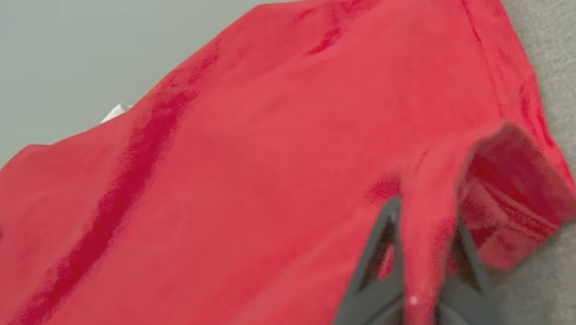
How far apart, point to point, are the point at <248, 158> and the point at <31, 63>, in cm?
69.5
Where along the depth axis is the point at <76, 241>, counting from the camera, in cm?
30.0
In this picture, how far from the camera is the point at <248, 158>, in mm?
253
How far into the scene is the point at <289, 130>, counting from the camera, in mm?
247
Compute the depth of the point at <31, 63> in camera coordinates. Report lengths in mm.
846
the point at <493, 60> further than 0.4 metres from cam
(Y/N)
N.
